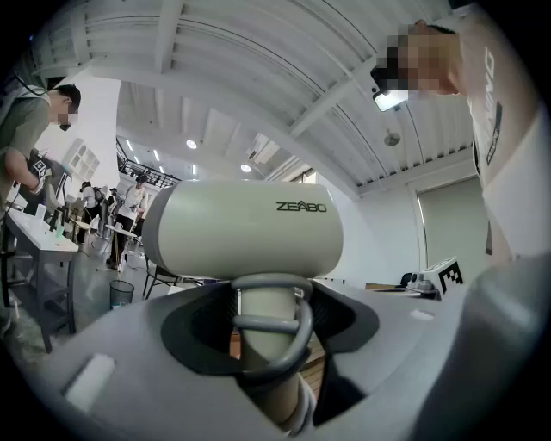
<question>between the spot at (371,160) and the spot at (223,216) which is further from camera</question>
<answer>spot at (371,160)</answer>
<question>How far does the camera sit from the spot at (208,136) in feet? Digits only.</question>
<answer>19.1</answer>
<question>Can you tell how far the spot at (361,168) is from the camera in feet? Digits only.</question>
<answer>6.8</answer>
